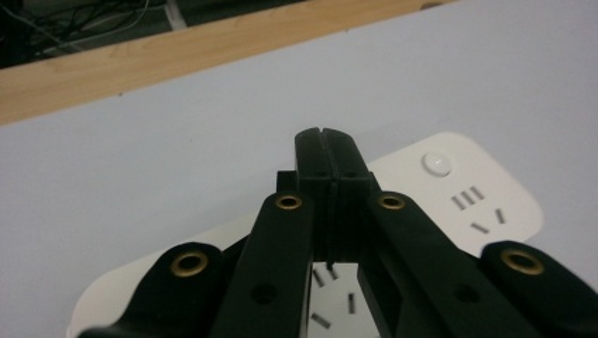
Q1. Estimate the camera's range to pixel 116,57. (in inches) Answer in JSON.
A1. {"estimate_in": 10.9}

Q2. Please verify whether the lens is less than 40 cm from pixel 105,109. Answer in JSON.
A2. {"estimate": true}

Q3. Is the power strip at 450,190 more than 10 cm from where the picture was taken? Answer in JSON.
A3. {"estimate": true}

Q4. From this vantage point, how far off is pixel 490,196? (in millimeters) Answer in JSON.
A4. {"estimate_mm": 151}

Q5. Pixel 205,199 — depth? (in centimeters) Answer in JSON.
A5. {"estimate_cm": 17.6}

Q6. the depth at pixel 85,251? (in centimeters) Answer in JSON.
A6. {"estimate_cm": 15.5}

